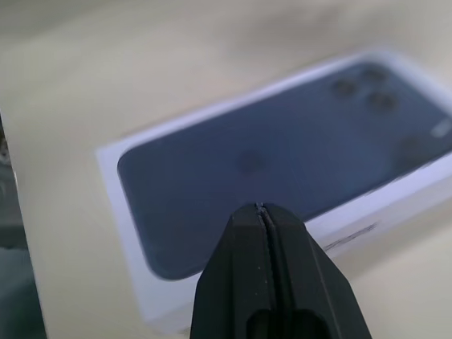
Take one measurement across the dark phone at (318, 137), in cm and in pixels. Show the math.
Real span ~ 14.4 cm
Opposite edges: (136, 224), (418, 91)
Apparent span = sqrt((418 - 136)**2 + (224 - 91)**2) = 312 px
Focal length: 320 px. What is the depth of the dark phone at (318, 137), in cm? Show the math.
Distance from the camera = focal length * real span / apparent span = 320 * 14.4 / 312 = 14.8 cm
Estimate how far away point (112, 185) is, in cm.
15.0
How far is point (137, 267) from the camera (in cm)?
11.4
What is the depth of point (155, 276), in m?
0.110
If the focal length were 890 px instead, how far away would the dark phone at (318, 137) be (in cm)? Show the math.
Distance from the camera = focal length * real span / apparent span = 890 * 14.4 / 312 = 41.1 cm
